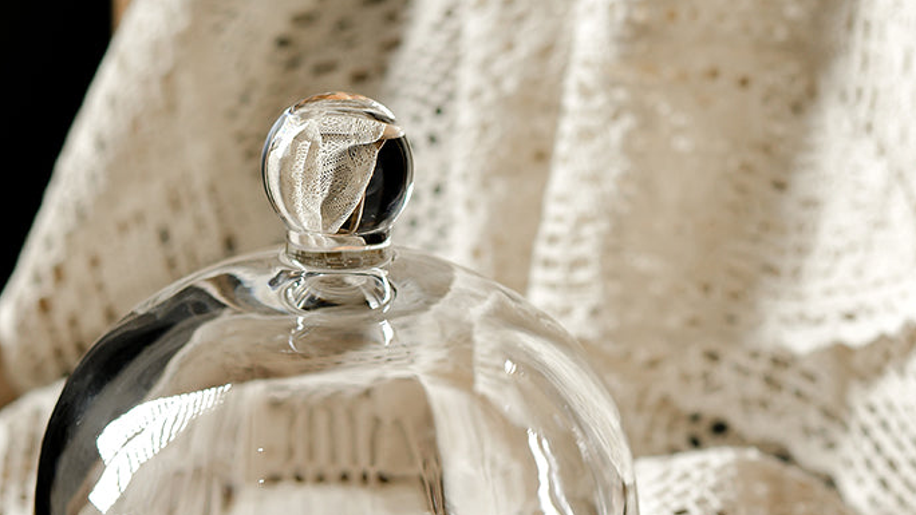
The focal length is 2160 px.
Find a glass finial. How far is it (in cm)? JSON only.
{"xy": [338, 174], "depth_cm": 52.9}
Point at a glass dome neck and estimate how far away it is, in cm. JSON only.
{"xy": [336, 250], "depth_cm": 54.7}
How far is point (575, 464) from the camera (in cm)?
58.1
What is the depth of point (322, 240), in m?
0.544
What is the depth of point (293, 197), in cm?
53.6
